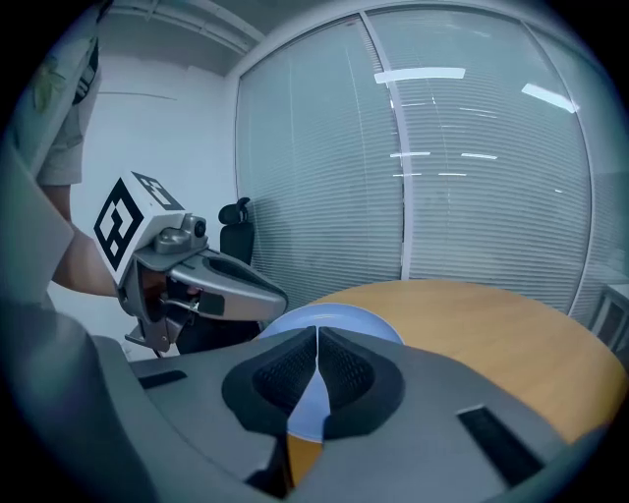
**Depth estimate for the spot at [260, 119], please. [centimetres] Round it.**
82 cm

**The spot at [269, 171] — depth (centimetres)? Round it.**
87 cm

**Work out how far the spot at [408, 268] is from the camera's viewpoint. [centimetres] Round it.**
58 cm

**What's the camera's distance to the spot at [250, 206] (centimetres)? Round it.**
104 cm

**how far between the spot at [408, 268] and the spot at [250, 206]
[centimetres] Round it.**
108 cm

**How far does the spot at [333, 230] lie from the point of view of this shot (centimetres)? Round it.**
74 cm

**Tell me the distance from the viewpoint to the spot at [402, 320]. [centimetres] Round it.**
32 cm

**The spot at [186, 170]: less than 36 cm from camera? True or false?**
false

